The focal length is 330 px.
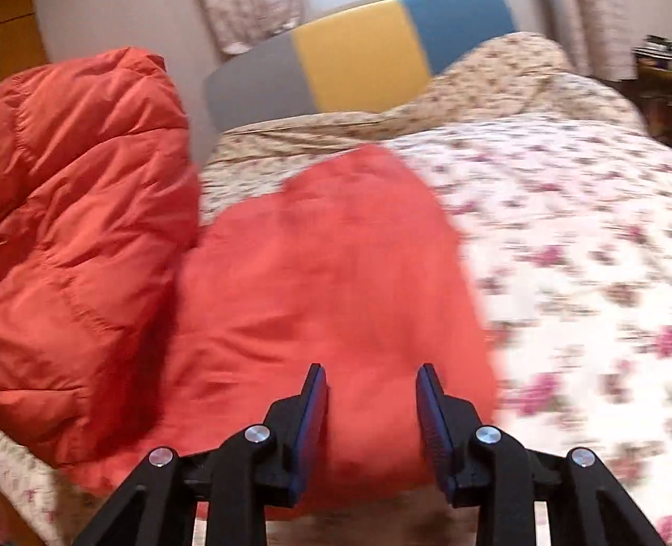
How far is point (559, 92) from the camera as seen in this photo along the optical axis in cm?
69.0

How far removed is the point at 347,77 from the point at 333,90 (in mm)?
66

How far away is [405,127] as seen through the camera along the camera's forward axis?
906mm

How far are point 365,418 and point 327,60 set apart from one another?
3.636 ft

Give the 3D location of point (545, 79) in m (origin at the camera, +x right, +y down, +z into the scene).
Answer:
(0.640, -0.636, 0.736)

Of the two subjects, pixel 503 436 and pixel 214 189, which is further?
pixel 214 189

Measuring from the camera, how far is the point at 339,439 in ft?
0.341

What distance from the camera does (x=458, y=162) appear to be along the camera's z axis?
38.6 centimetres

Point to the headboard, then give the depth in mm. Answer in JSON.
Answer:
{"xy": [362, 62], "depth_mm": 901}

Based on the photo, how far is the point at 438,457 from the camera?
7.3cm

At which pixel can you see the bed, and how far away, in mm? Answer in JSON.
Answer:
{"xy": [606, 267], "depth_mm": 184}

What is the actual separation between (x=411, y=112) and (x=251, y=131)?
53.6cm

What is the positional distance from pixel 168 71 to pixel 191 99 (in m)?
0.210

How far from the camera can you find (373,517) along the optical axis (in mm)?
127

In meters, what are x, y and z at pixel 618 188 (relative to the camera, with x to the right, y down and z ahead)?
(0.298, -0.099, 0.242)

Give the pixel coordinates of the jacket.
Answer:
(314, 300)

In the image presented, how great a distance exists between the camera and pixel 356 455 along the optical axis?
10.1 cm

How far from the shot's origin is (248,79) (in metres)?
0.976

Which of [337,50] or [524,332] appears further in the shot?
[337,50]

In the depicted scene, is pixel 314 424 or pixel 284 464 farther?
pixel 314 424
